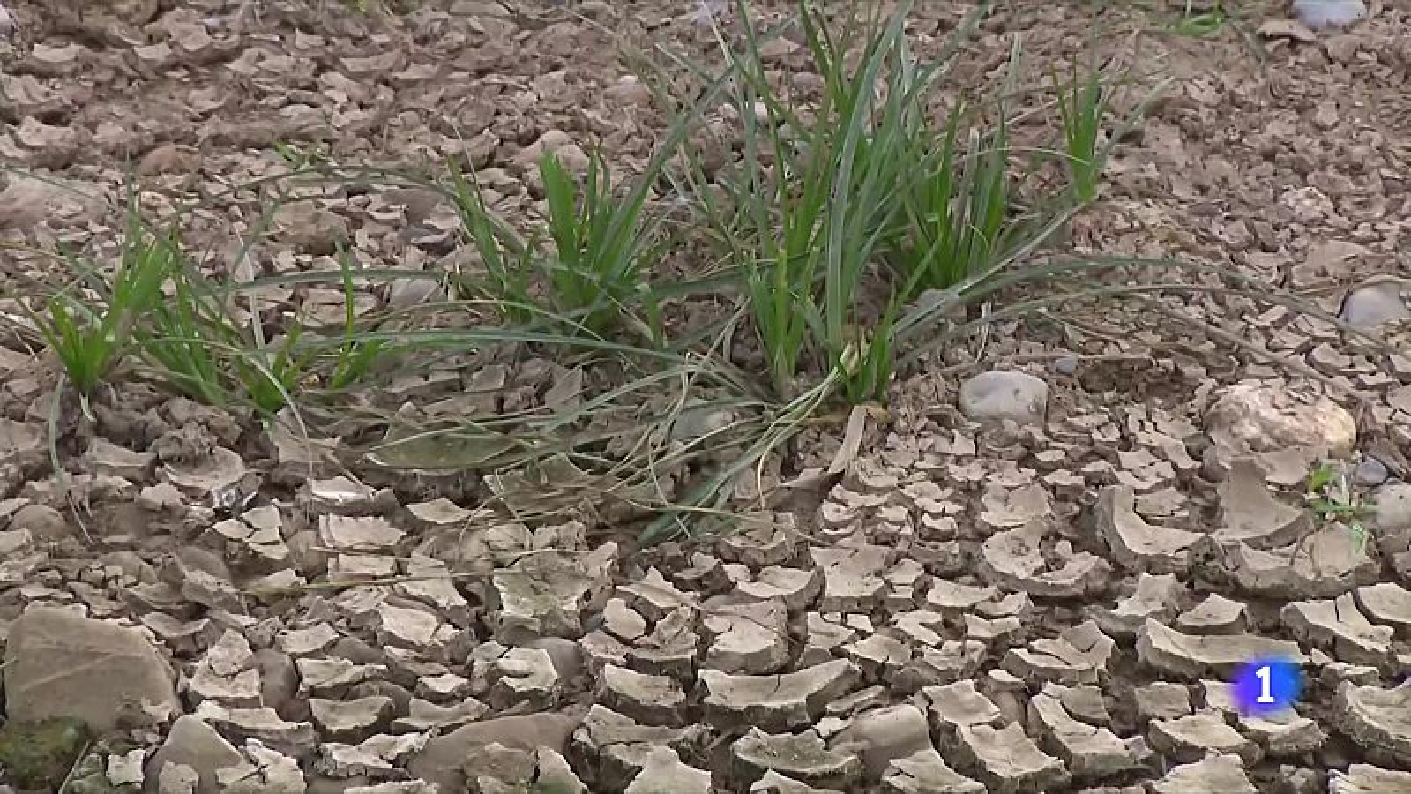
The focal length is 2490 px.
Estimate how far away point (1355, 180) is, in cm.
198.2
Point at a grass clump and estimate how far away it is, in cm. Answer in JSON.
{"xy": [570, 253], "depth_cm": 179.7}
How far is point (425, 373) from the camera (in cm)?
178.8
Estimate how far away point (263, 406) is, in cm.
172.3
